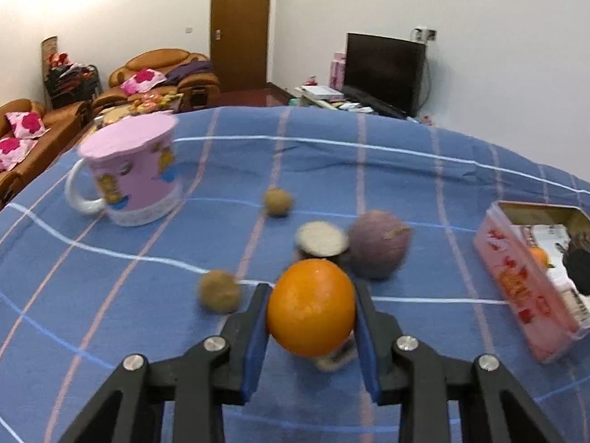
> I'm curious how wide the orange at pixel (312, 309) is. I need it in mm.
33
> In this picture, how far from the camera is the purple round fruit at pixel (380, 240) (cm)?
17.3
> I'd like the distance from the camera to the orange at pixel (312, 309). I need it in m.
0.093
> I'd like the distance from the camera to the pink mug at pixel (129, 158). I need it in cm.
18.5
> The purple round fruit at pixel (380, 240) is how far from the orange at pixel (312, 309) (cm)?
9.3
